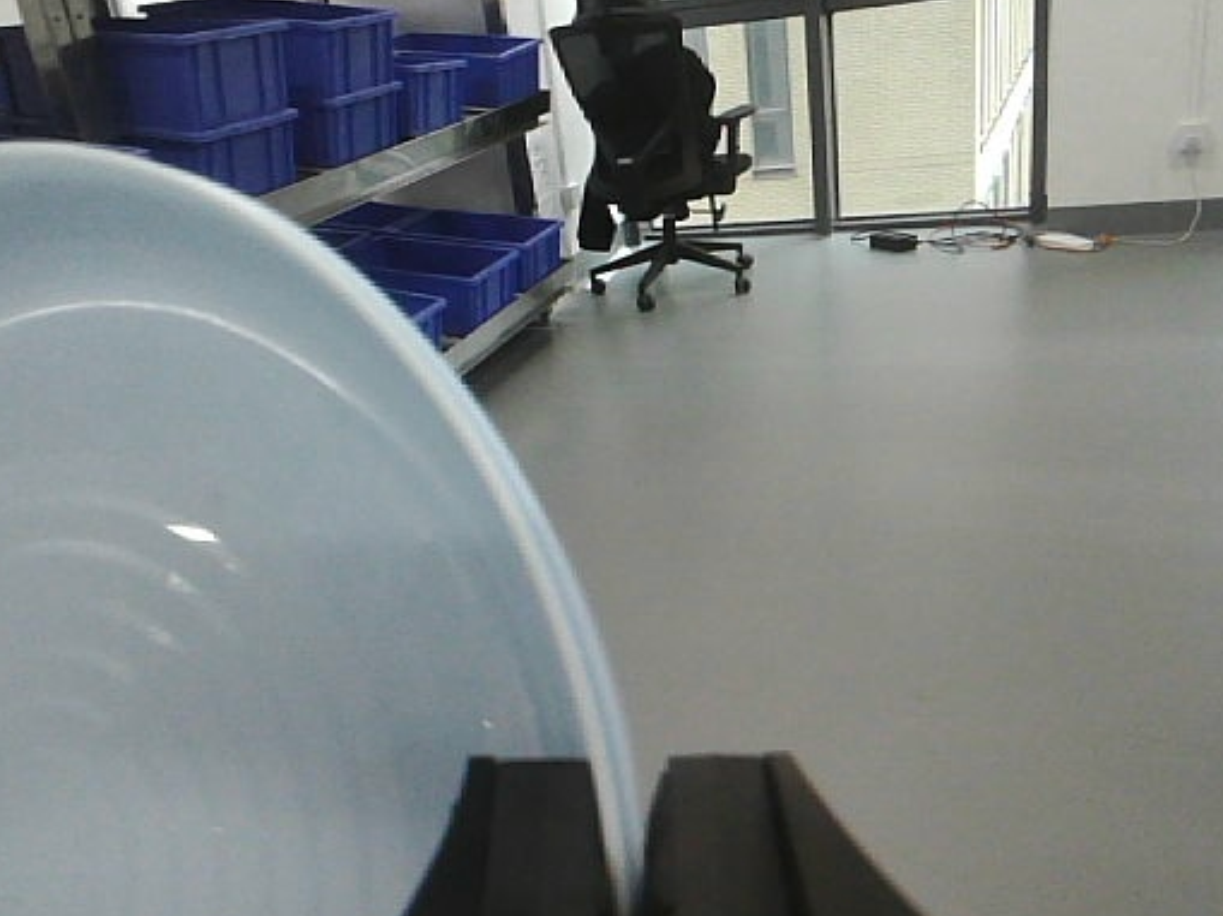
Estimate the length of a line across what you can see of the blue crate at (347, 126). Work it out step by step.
Real size: about 12.9 cm
Opposite edges: (341, 98), (355, 156)
Size in the image = sqrt((355 - 341)^2 + (156 - 98)^2) = 60 px
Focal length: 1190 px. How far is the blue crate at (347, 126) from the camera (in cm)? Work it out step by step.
Depth = focal length * real size / size in the image = 1190 * 12.9 / 60 = 255.8 cm
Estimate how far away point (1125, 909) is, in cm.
137.7
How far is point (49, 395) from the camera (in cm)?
27.0
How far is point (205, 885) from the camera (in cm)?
18.8
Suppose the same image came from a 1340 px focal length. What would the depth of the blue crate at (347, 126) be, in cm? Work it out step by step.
Depth = focal length * real size / size in the image = 1340 * 12.9 / 60 = 288.1 cm
